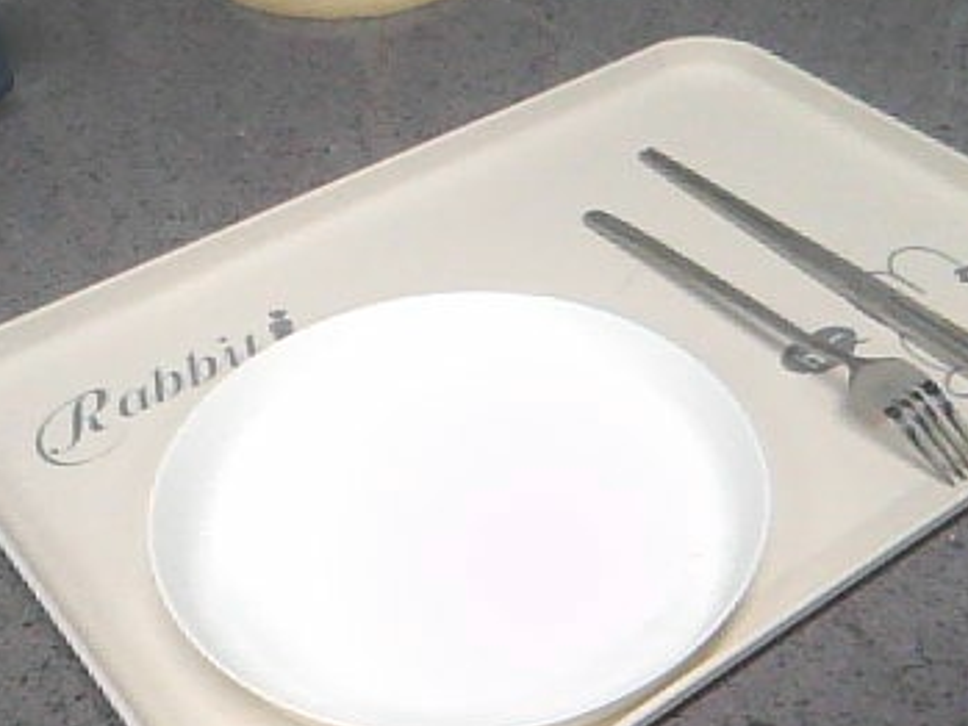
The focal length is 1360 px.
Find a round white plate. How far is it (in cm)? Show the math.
Pixel: (459, 516)
Endpoints: (151, 520), (766, 520)
Span in the image = 766 - 151 = 615 px
Actual span ≈ 18.0 cm
Depth = focal length * actual span / span in the image = 1360 * 18.0 / 615 = 39.8 cm
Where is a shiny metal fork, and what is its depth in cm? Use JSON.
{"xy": [888, 392], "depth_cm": 43.1}
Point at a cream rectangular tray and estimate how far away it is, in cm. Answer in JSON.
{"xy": [51, 414], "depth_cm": 45.8}
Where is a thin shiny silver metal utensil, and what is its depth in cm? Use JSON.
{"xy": [877, 297], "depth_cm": 47.8}
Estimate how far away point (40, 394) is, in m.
0.465
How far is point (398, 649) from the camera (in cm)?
38.0
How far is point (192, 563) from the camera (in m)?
0.398
